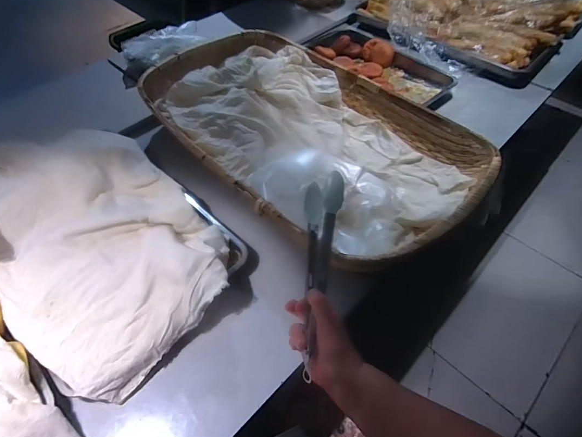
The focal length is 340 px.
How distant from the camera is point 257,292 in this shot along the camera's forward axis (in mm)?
707

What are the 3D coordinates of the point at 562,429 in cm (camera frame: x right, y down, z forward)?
(108.3, 84.7, 139.3)

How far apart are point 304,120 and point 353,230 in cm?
37.5

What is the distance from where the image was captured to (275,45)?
112.8 cm

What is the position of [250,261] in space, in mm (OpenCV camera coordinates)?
(-92, 96, 755)

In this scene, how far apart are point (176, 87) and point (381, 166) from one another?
2.034 ft

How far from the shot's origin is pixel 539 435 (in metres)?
1.419

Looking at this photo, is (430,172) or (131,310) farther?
(430,172)

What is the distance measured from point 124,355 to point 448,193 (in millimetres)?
777

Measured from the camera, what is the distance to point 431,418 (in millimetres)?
371

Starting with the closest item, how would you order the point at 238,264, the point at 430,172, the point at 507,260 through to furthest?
1. the point at 238,264
2. the point at 430,172
3. the point at 507,260

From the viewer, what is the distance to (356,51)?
1308 mm

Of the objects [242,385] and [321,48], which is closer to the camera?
[242,385]

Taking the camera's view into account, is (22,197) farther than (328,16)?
No

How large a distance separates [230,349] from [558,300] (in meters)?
1.801

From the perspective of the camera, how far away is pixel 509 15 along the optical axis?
1.224 m

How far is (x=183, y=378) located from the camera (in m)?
0.601

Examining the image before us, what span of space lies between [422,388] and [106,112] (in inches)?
73.02

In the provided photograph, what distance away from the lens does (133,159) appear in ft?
2.705

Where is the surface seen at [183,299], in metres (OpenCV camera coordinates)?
(-0.193, 0.146, 0.601)

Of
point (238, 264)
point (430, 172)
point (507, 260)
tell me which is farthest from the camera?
point (507, 260)

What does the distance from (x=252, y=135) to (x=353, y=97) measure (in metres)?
0.353

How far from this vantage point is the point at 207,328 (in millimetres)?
657
